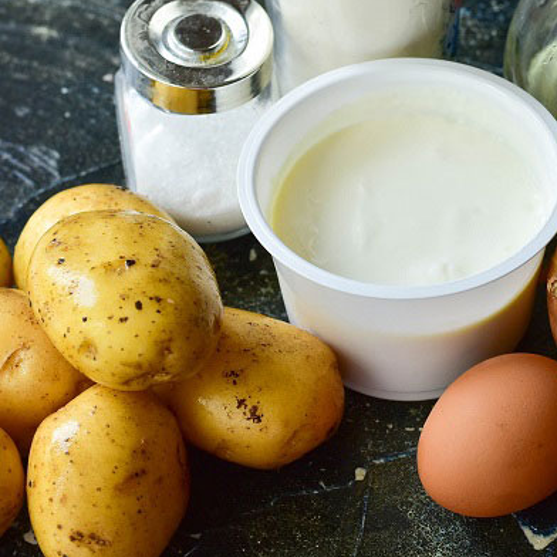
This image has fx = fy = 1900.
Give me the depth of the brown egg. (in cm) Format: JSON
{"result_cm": 56.7}
